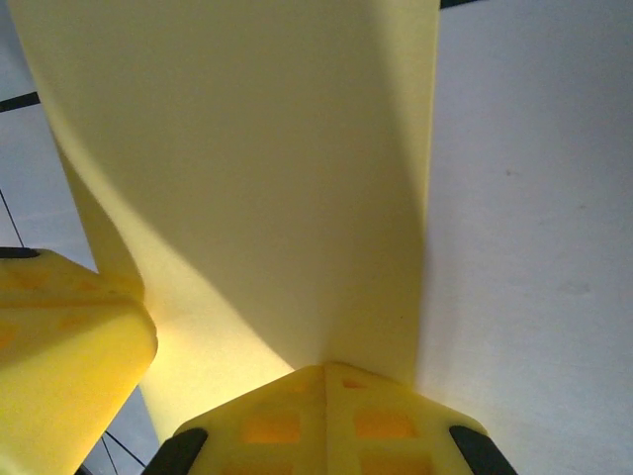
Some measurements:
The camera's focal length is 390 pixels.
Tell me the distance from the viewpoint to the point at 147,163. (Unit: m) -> 0.108
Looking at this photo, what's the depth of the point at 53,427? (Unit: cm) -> 7.5
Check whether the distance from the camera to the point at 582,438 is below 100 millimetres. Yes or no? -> yes
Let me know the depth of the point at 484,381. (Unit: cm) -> 6.8
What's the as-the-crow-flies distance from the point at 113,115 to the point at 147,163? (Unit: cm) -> 1.9
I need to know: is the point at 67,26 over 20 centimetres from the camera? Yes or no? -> no
